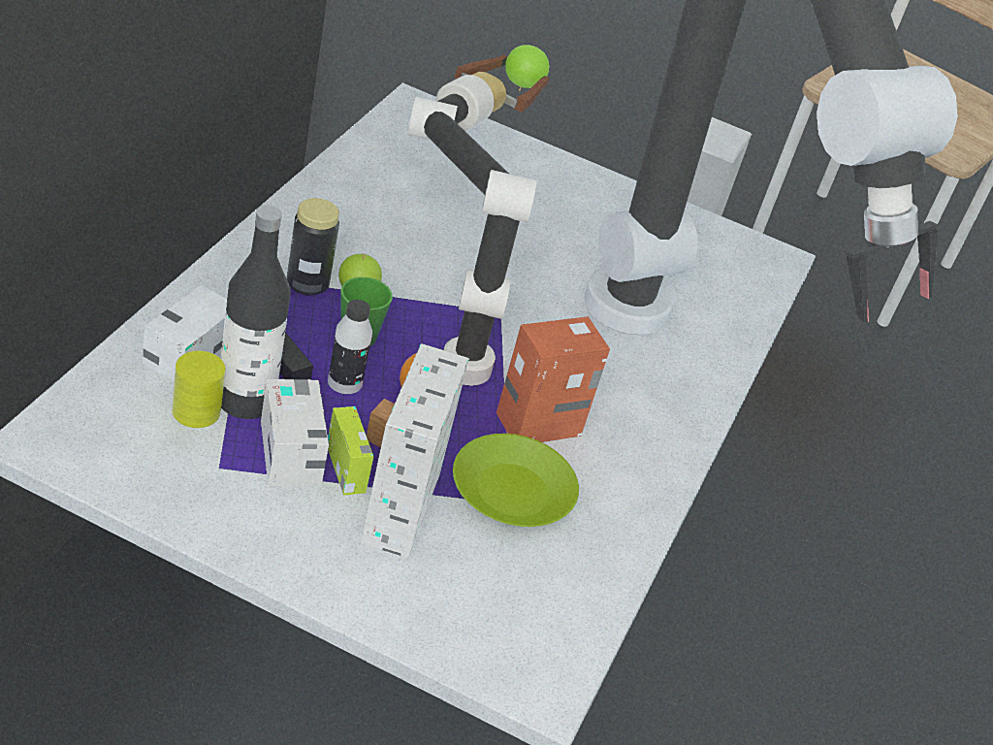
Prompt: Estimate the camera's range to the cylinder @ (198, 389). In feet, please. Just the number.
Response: 6.0

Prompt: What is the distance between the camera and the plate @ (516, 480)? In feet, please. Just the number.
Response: 6.2

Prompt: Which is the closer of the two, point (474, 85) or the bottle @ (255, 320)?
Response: bottle @ (255, 320)

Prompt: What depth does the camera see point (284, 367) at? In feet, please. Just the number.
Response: 6.4

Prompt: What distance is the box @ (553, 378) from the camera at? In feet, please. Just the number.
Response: 6.2

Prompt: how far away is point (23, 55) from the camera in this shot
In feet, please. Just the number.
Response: 6.0

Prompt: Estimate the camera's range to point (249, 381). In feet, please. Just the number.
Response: 6.1

